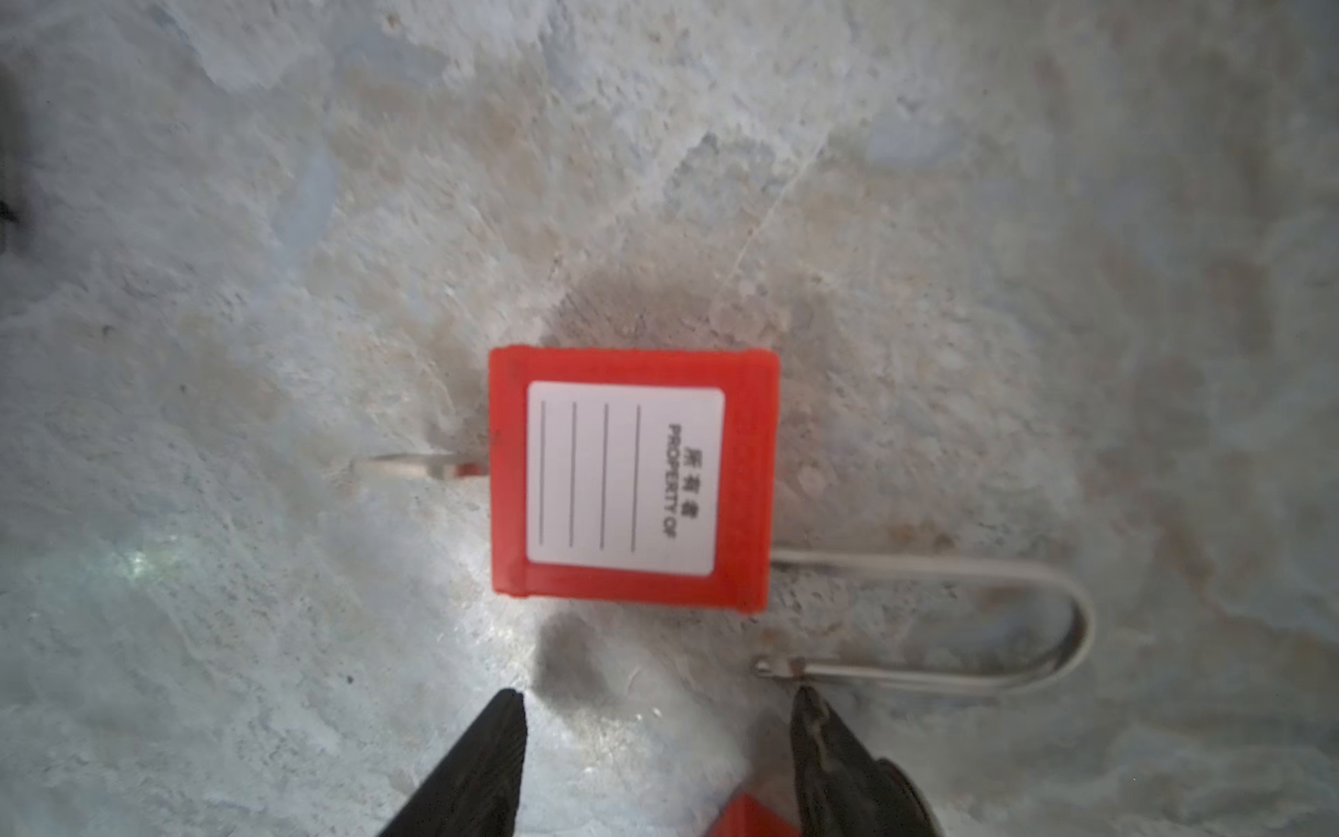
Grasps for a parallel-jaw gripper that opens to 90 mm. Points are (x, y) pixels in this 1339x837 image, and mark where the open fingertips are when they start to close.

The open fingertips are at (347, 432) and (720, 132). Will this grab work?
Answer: No

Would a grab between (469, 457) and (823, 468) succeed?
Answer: Yes

